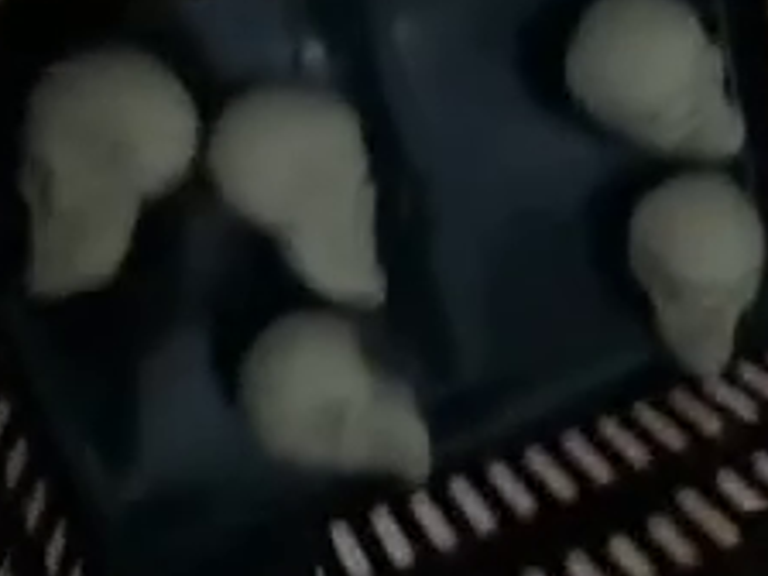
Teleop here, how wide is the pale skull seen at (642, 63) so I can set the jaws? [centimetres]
2.0 centimetres

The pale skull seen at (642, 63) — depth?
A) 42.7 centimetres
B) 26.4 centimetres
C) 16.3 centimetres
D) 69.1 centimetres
C

